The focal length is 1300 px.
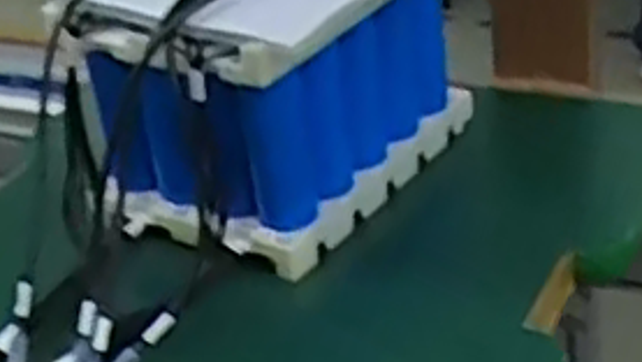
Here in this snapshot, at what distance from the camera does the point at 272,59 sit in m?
0.745

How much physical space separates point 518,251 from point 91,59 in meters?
0.320

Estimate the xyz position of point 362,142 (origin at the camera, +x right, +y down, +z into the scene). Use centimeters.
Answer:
(2.8, -2.6, 87.5)

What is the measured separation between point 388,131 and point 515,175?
118mm

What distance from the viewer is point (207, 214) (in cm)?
83.6

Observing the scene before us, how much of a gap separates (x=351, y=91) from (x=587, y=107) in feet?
0.791

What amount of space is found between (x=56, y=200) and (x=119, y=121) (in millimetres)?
68

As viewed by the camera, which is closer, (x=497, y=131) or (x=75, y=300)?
(x=75, y=300)

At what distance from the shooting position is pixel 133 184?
0.889 m

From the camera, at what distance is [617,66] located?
9.498ft

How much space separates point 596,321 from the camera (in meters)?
1.132

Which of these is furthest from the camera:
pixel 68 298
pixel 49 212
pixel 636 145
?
pixel 636 145

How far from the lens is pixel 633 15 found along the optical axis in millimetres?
2862

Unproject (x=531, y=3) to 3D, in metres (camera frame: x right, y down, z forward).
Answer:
(0.186, -0.156, 1.143)

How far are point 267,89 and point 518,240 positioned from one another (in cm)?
24.1

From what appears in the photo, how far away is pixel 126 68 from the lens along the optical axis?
82.1 centimetres

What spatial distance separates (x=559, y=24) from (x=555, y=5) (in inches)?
1.15

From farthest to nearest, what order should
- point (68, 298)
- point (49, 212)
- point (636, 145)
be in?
point (636, 145) > point (49, 212) > point (68, 298)

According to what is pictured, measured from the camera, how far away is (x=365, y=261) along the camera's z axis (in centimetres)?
84.3

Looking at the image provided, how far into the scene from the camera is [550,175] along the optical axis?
3.166 feet

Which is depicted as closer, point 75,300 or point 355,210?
point 75,300

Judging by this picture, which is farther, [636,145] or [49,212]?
[636,145]

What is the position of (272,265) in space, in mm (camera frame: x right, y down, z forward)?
(-31, 55, 840)
